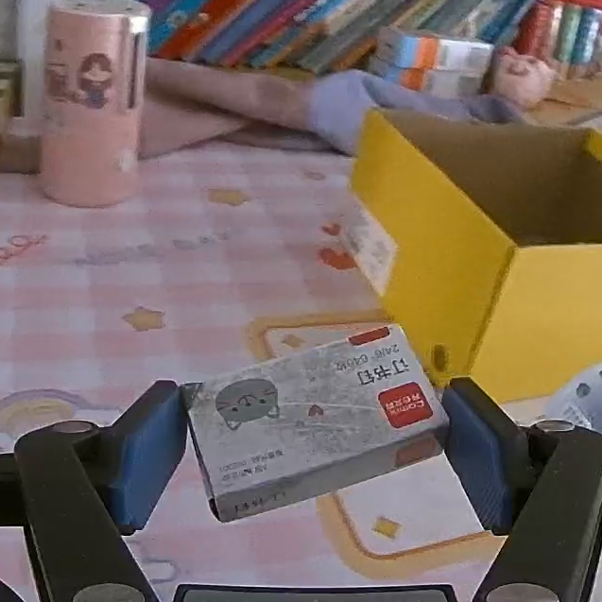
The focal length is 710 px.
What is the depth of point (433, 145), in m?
0.57
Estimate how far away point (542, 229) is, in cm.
65.7
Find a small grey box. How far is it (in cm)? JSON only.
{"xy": [317, 435], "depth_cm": 13.4}
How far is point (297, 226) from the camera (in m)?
0.60
